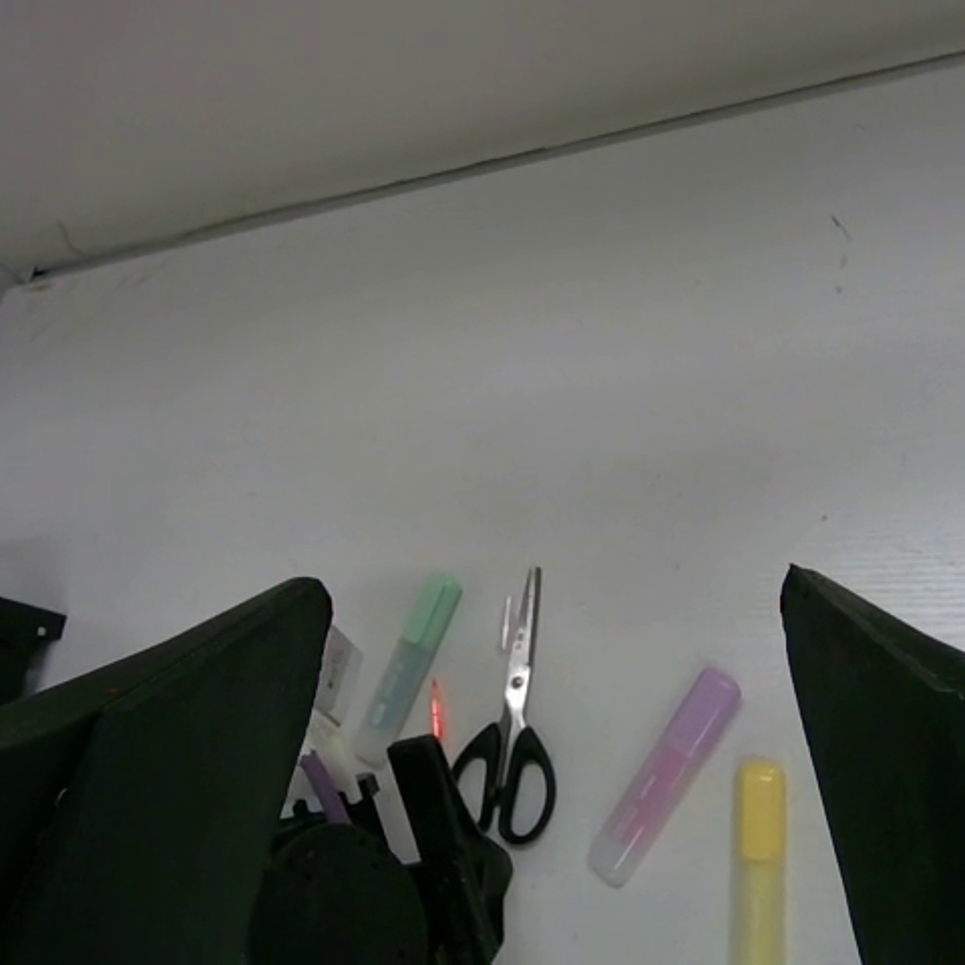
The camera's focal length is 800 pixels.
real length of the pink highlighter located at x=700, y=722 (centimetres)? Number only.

12.1

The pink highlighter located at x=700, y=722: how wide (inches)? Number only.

1.0

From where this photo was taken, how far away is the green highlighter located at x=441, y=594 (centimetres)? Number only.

49.2

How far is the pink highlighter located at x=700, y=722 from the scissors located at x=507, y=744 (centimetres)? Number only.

11.3

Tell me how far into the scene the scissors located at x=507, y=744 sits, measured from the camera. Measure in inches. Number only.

17.6

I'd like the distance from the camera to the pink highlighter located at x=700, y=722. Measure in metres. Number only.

0.408

